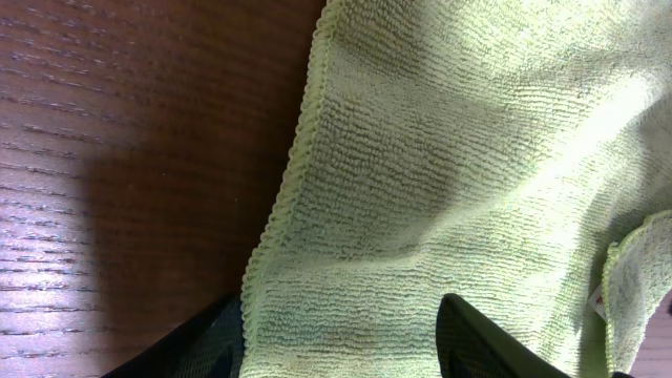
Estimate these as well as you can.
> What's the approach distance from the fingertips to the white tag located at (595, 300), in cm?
7 cm
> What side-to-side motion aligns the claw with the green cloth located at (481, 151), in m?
0.05 m right
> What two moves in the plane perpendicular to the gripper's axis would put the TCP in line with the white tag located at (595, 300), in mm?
140 mm right, 62 mm down
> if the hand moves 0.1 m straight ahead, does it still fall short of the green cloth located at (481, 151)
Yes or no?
no
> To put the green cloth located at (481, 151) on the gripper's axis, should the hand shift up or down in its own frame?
up
